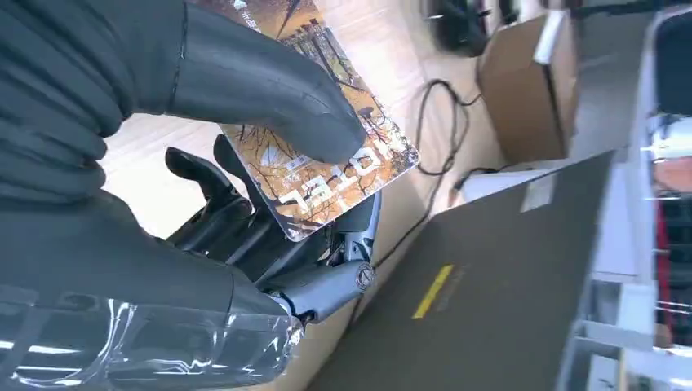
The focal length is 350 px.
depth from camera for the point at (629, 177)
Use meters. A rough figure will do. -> About 0.46m.
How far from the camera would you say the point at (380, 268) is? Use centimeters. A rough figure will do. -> Somewhere near 46cm.
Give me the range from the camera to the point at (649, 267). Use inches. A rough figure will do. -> 20in.
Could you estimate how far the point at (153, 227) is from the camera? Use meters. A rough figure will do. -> The camera is 0.26m from the point at (153, 227).
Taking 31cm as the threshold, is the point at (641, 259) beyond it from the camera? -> yep
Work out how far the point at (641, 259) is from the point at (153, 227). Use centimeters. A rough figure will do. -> Roughly 63cm in a straight line.
